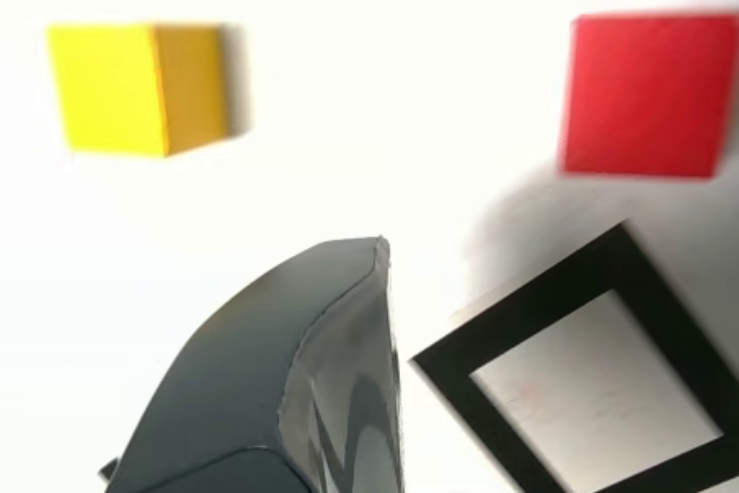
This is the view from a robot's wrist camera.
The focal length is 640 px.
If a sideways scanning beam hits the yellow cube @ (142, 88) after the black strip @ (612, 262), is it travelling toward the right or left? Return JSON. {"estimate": "left"}
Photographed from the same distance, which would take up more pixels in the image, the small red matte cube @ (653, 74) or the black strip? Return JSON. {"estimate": "the black strip"}
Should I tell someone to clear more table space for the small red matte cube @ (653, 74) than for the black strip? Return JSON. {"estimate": "no"}
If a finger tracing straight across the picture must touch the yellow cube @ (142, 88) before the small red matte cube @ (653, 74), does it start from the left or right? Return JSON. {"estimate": "left"}
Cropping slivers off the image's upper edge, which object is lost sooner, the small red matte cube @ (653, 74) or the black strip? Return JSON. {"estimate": "the small red matte cube"}
